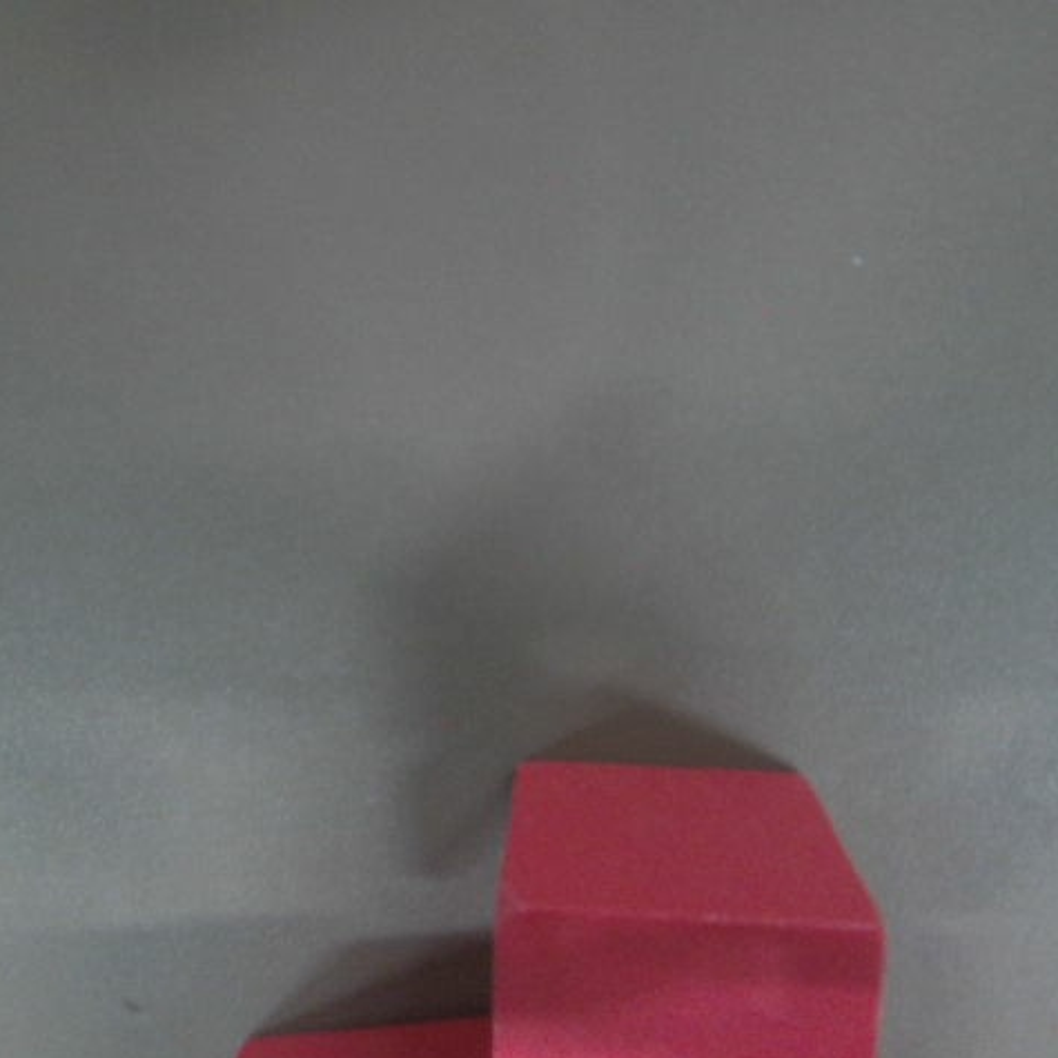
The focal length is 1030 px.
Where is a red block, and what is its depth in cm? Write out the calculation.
Location: (687, 925)
Opposite edges: (500, 915), (876, 915)
Apparent size = 876 - 500 = 376 px
Real size ≈ 4.8 cm
Depth = focal length × real size / apparent size = 1030 × 4.8 / 376 = 13.1 cm
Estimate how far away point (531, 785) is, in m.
0.171
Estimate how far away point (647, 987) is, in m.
0.131
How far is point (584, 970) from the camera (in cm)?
13.1
